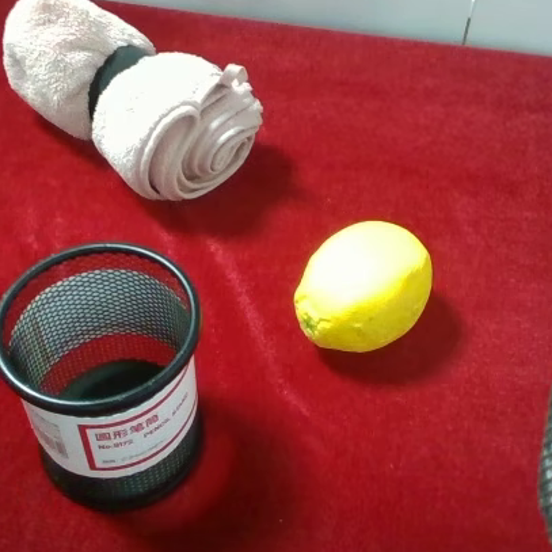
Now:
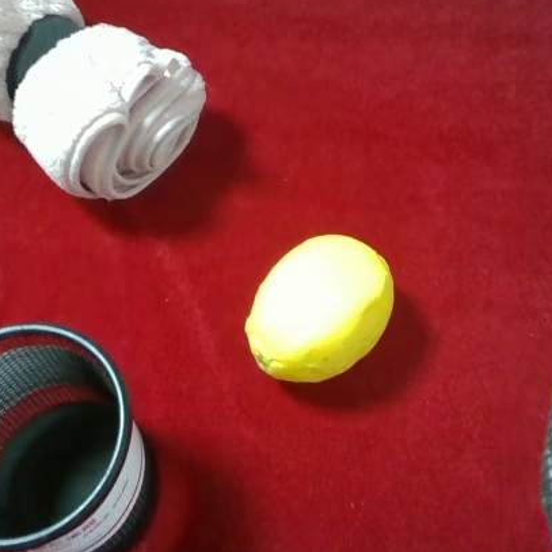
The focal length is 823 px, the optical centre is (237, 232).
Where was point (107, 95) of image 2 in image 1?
[184, 92]
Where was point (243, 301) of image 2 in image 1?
[288, 291]
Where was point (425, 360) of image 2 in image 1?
[458, 348]
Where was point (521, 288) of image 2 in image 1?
[547, 295]
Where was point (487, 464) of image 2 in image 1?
[520, 438]
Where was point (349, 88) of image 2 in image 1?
[386, 135]
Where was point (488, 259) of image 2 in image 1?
[516, 271]
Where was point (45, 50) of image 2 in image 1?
[127, 67]
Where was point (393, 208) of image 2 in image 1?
[427, 226]
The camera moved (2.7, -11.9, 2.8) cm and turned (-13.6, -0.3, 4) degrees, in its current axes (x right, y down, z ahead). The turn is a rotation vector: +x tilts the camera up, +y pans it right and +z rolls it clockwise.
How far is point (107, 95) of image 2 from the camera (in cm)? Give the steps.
Match in image 1: (184, 92)
Lens distortion: small
Without the rotation = (184, 92) rotated by (13.6, 0.3, -4) degrees = (167, -117)
Disparity in y = -117 − 95 = -212 px
Pixels from centre = -117 − 232 = -349 px
Depth = (focal length × move down − pixels from centre × move ahead) ÷ disparity = (823 × (-11.9) − (-349) × 2.8) ÷ (-212) = (-9793.7 − (-977.2)) ÷ (-212) = -8816.5 ÷ (-212) = 41.6 cm
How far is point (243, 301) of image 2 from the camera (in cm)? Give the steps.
Match in image 1: (288, 291)
Lens distortion: small
Without the rotation = (288, 291) rotated by (13.6, 0.3, -4) degrees = (290, 90)
Disparity in y = 90 − 301 = -211 px
Pixels from centre = 90 − 232 = -142 px
Depth = (focal length × move down − pixels from centre × move ahead) ÷ disparity = (823 × (-11.9) − (-142) × 2.8) ÷ (-211) = (-9793.7 − (-397.6)) ÷ (-211) = -9396.1 ÷ (-211) = 44.5 cm
